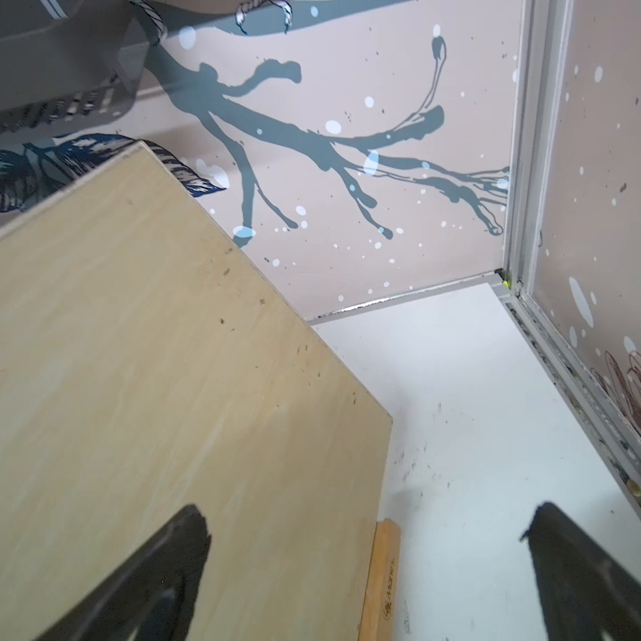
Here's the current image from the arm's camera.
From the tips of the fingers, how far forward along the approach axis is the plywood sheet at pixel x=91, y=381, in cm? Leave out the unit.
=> 7.1
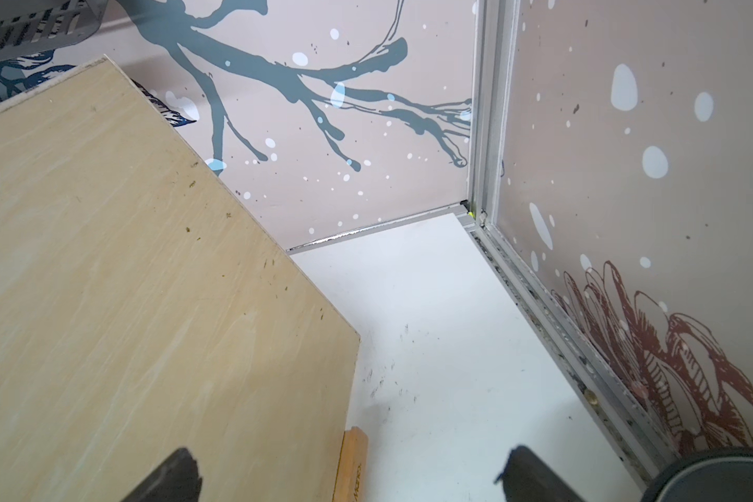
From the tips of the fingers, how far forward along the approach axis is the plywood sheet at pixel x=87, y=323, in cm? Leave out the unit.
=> 7.7
